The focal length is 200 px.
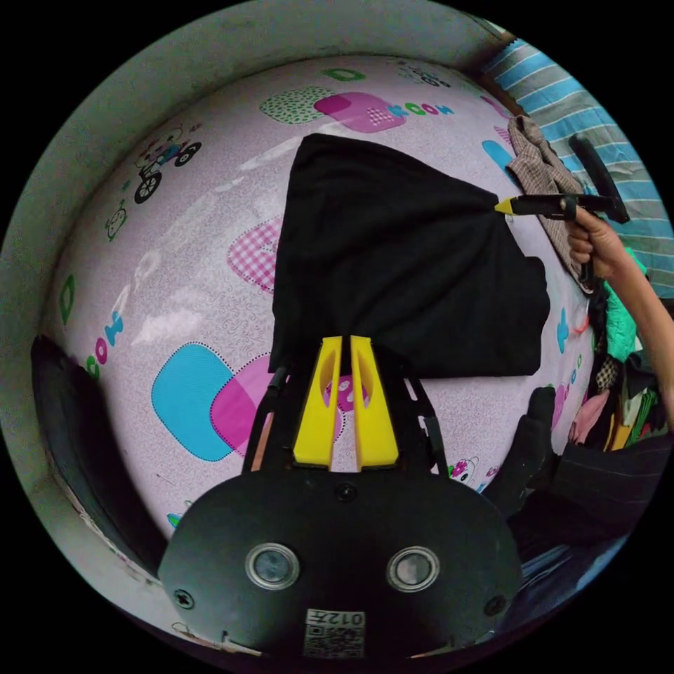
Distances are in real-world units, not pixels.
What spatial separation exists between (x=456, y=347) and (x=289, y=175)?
0.27m

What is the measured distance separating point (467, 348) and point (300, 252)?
207 mm

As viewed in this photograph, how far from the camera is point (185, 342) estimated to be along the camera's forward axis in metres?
0.17

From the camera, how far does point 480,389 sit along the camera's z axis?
0.22 meters

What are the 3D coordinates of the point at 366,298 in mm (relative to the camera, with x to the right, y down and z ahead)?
(25, -42, 184)

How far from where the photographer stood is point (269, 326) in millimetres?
177

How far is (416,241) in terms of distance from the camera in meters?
0.18

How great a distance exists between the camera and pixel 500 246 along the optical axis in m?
0.20

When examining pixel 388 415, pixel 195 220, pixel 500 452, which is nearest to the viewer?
pixel 388 415

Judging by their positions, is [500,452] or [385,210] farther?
[500,452]

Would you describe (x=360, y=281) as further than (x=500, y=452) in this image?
No

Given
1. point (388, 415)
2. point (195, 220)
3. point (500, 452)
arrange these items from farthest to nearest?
point (500, 452) → point (195, 220) → point (388, 415)

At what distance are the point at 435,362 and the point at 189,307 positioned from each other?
0.27 metres

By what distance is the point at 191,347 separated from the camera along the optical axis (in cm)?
16.8

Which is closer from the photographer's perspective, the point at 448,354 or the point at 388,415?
the point at 388,415

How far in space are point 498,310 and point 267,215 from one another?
294 mm

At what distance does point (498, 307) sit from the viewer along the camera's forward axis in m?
0.20

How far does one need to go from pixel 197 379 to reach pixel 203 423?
51mm

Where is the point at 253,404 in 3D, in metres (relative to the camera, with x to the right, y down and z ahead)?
(-0.087, 0.062, 0.182)

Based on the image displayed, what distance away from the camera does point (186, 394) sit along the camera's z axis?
171 millimetres

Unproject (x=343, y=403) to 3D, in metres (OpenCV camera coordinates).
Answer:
(0.004, 0.060, 0.190)

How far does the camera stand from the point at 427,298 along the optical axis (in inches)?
7.48

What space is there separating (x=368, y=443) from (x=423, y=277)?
0.18m
